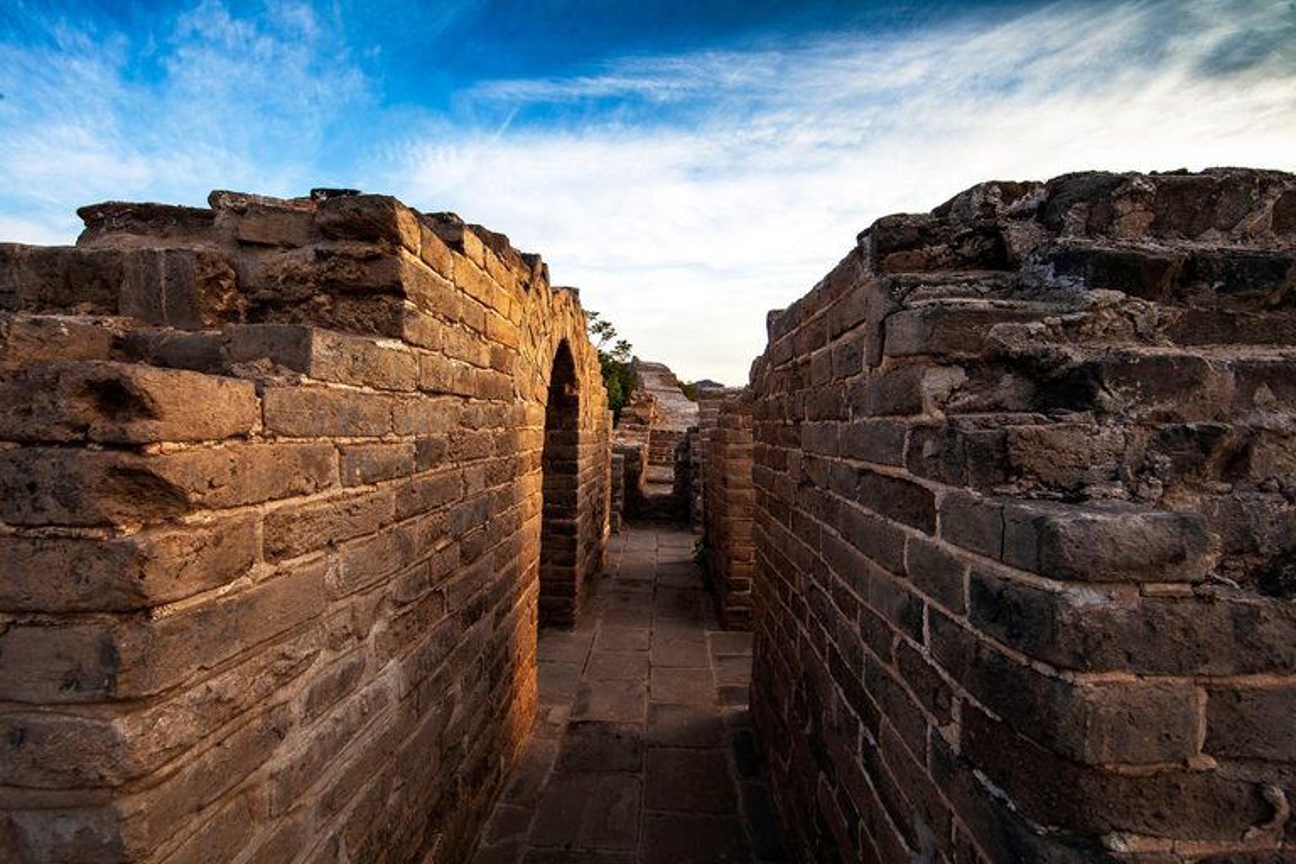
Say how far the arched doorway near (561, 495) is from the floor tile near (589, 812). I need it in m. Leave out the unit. 2.05
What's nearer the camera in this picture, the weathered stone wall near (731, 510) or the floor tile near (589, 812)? floor tile
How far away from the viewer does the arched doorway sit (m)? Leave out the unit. 4.35
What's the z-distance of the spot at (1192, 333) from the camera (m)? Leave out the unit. 1.47
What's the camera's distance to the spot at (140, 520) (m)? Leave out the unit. 1.29
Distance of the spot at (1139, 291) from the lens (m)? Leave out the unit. 1.49
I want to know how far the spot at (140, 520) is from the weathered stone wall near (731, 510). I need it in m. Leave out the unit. 3.41
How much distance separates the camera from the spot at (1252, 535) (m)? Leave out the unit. 1.34
